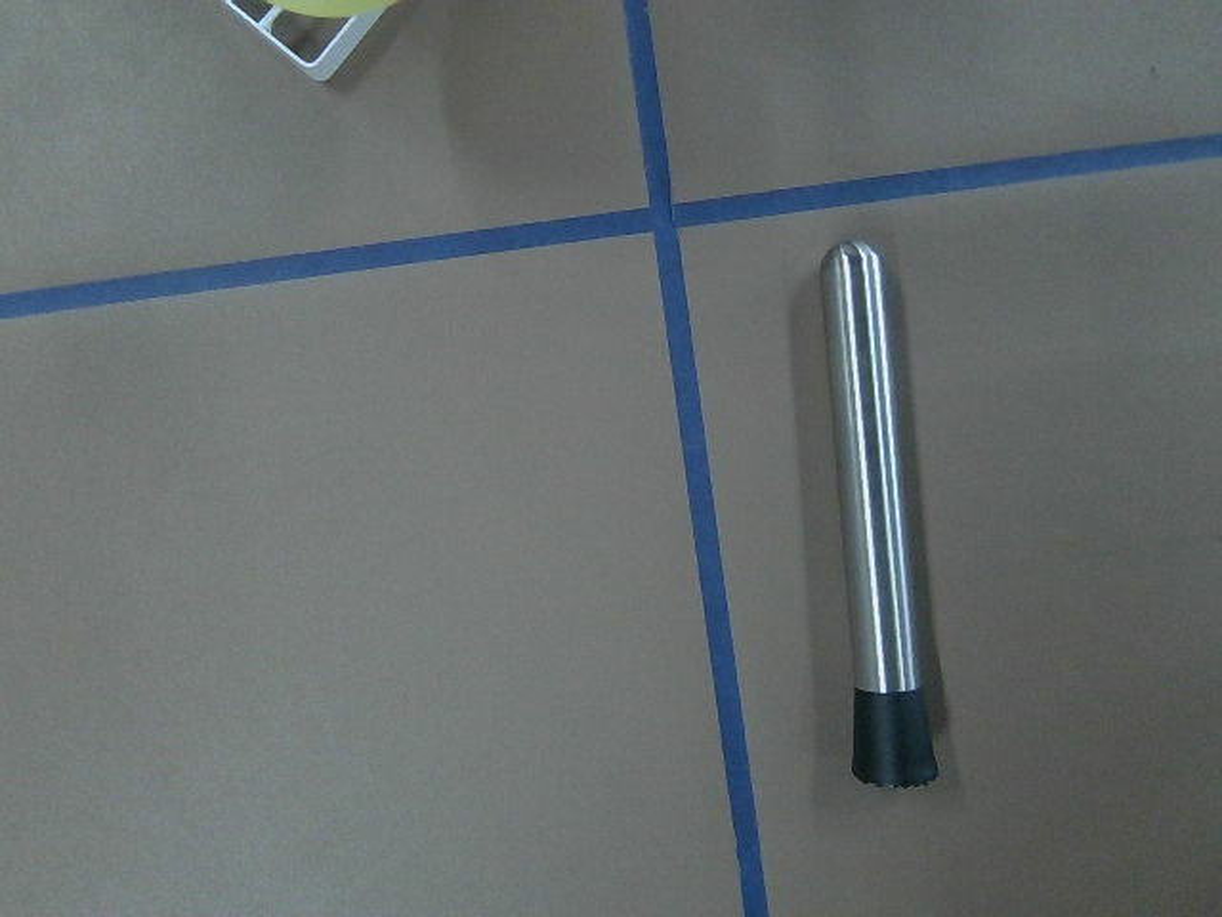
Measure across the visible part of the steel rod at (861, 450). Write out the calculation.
Physical size ≈ 21.1 cm
Endpoints: (840, 243), (897, 788)
Size in pixels = sqrt((897 - 840)^2 + (788 - 243)^2) = 548 px
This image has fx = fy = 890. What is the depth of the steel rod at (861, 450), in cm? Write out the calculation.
Distance from the camera = focal length * physical size / size in pixels = 890 * 21.1 / 548 = 34.3 cm
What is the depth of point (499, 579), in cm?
36.2
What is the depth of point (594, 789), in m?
0.364
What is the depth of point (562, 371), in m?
0.360
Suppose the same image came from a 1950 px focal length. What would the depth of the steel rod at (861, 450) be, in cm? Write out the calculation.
Distance from the camera = focal length * physical size / size in pixels = 1950 * 21.1 / 548 = 75.1 cm
